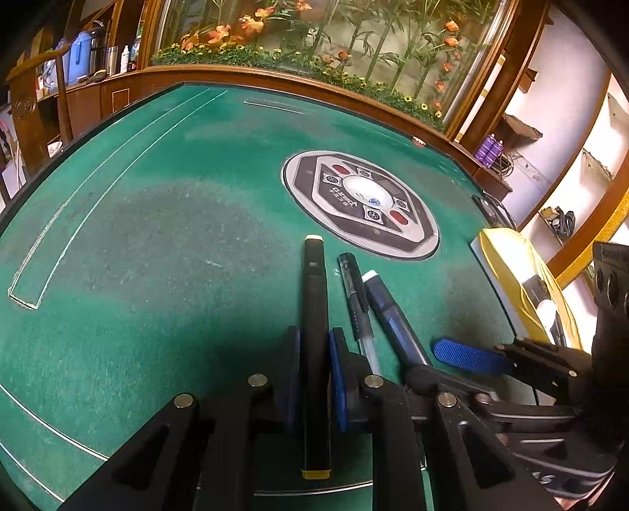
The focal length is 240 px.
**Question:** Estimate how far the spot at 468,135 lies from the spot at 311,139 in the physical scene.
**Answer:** 1544mm

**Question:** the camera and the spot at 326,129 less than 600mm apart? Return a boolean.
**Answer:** true

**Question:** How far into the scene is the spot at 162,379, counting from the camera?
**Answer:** 93mm

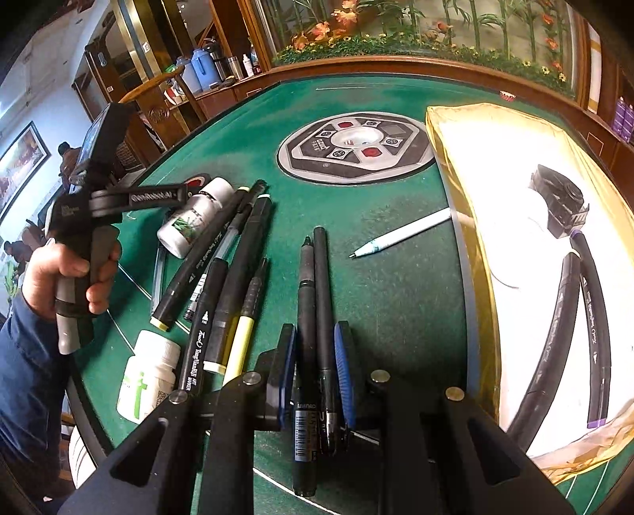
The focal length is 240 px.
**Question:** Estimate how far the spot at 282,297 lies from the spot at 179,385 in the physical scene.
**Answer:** 86mm

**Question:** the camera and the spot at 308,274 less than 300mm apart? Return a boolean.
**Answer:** true

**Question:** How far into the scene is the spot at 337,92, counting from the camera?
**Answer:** 411mm

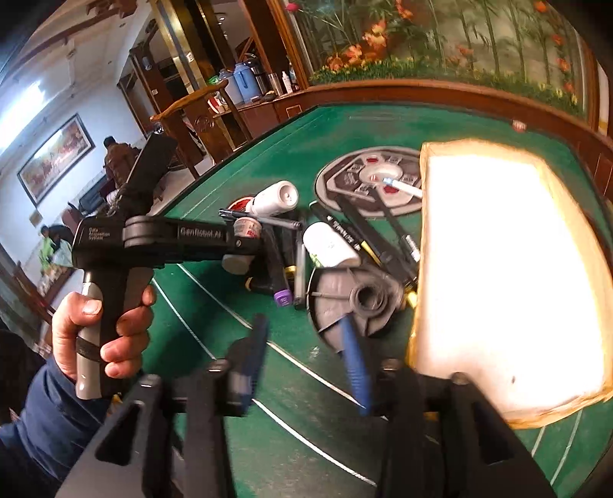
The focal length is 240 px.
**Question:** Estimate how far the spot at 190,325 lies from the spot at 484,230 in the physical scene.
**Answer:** 304mm

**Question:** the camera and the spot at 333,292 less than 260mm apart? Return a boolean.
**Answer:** true

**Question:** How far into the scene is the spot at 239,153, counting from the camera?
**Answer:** 532mm

